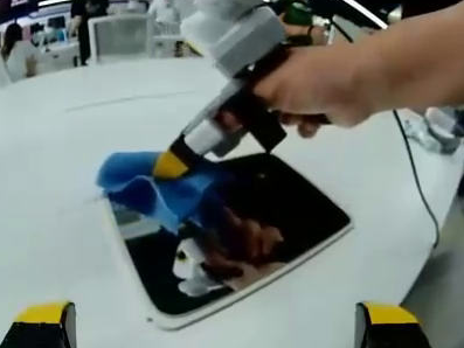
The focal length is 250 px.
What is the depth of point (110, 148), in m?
0.33
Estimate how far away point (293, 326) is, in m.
0.16
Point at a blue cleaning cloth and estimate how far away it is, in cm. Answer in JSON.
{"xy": [186, 199], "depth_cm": 23.2}
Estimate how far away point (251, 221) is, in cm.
24.0
